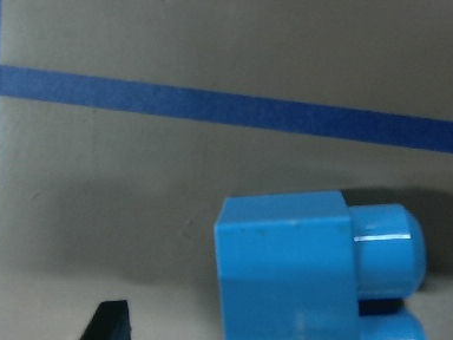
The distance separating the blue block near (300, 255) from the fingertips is 23 millimetres.
